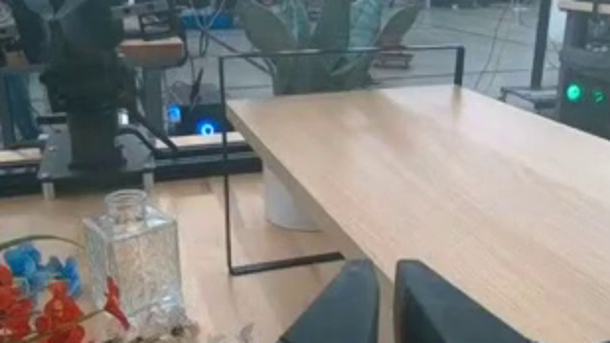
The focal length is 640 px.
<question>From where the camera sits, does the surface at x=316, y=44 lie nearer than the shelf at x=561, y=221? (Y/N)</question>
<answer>N</answer>
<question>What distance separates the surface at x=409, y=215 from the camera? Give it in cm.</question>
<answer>Roughly 26.2 centimetres from the viewpoint.</answer>
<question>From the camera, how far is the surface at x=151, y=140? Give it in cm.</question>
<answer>Approximately 80.1 centimetres.</answer>
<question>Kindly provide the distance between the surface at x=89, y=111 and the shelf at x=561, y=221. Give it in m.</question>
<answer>I'd say 0.577 metres.</answer>
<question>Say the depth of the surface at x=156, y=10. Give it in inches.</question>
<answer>Roughly 23.0 inches.</answer>
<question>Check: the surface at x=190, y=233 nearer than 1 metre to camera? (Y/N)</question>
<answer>Y</answer>
